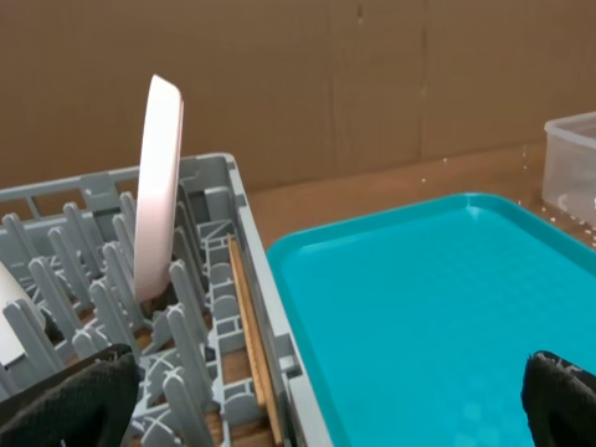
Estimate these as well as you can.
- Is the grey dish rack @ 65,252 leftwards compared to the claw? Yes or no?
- Yes.
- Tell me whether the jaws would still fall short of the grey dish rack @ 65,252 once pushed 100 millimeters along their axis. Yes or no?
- Yes.
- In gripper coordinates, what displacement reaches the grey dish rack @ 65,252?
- Left: 237 millimeters / down: 107 millimeters / forward: 237 millimeters.
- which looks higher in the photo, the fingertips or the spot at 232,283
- The spot at 232,283.
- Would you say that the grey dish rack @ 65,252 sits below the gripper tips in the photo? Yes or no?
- No.
